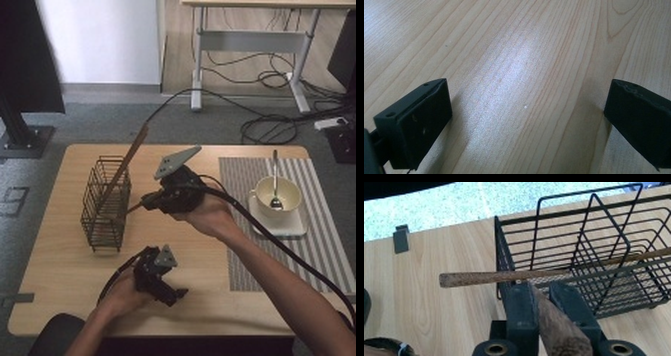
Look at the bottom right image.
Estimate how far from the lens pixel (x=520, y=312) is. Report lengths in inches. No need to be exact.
Close to 3 inches.
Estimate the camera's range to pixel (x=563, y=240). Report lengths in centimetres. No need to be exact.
I'd estimate 44 centimetres.
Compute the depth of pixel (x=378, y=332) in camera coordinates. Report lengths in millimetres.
335 millimetres or so.
